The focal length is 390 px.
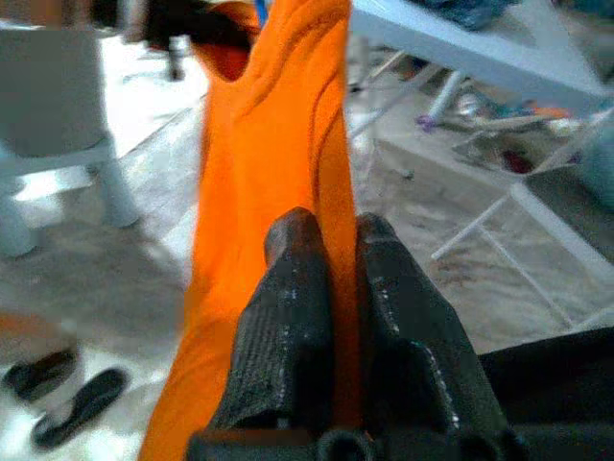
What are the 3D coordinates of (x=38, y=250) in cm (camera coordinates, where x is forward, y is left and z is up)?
(100.7, 68.4, -5.7)

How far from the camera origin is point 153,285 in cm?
101.9

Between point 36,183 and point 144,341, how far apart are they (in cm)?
59.7

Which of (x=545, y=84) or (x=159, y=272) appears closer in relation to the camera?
(x=545, y=84)

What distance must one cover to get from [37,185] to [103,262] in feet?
1.119

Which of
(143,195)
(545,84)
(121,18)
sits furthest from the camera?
(143,195)

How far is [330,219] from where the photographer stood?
8.0 centimetres

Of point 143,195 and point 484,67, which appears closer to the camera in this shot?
point 484,67

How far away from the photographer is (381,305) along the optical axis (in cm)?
6.2

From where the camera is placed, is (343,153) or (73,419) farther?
(73,419)

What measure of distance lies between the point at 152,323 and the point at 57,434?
0.919 feet

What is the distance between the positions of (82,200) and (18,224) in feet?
0.687

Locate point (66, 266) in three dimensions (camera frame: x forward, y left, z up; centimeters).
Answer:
(99.8, 60.7, -9.9)

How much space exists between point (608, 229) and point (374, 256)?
3.855 feet

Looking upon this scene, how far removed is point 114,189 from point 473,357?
3.633 ft

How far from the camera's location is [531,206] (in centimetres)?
98.6

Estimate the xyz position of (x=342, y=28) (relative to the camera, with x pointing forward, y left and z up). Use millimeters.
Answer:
(93, -9, 48)

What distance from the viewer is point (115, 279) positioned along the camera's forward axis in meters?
1.005

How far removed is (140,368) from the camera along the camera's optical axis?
89.4 cm

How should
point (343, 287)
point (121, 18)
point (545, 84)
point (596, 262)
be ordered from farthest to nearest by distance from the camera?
point (596, 262) > point (545, 84) > point (121, 18) > point (343, 287)

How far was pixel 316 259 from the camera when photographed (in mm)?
70

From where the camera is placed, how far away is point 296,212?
0.083 metres

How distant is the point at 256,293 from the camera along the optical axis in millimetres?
66
